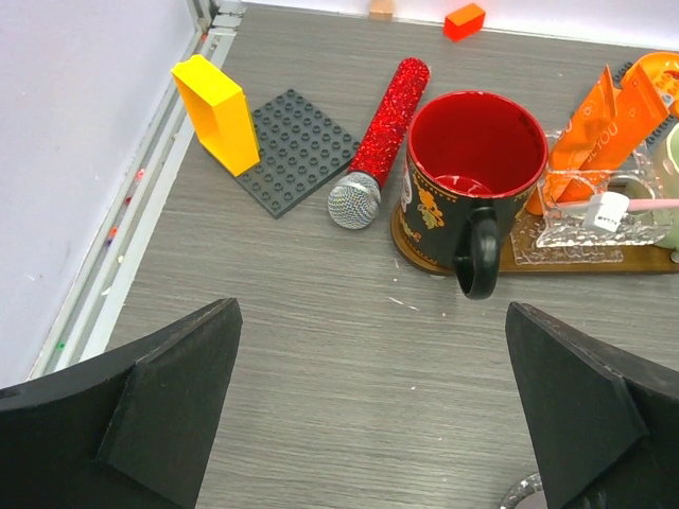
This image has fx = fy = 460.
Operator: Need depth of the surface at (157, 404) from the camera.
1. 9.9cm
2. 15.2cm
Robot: 1
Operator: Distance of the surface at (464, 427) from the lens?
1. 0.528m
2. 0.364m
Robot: 2
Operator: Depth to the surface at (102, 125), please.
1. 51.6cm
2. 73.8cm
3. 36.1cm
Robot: 1
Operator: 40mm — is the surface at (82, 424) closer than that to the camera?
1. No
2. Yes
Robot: 1
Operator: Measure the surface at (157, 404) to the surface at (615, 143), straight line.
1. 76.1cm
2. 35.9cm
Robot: 2
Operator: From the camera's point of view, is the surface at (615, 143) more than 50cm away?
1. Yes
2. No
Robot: 2
